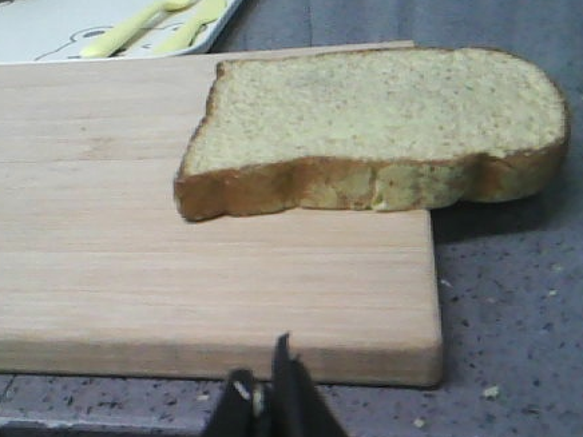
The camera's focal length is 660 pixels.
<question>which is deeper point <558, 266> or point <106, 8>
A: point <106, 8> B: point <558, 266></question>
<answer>A</answer>
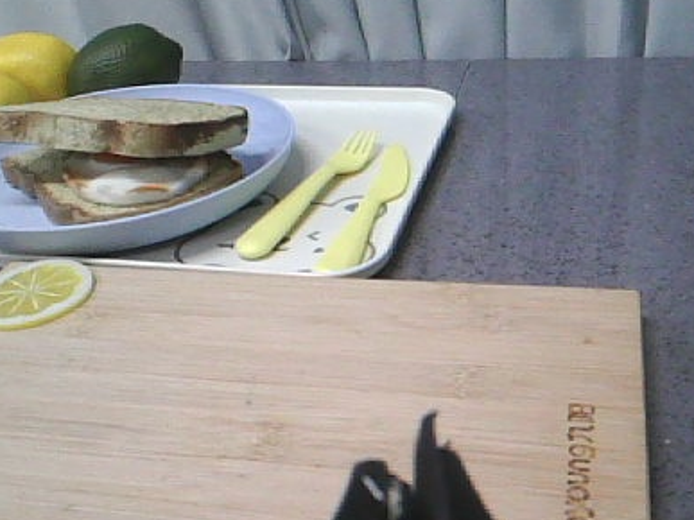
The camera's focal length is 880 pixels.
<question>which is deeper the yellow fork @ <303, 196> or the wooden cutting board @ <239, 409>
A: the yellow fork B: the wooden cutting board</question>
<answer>A</answer>
